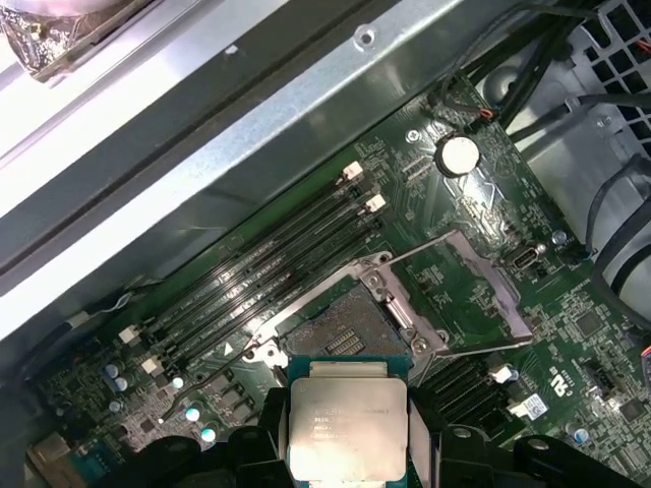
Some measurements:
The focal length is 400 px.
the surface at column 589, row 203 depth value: 24.1 cm
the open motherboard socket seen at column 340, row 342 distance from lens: 23.1 cm
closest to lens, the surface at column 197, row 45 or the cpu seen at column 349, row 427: The cpu seen at column 349, row 427
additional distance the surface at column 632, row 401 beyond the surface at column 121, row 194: 15.6 cm
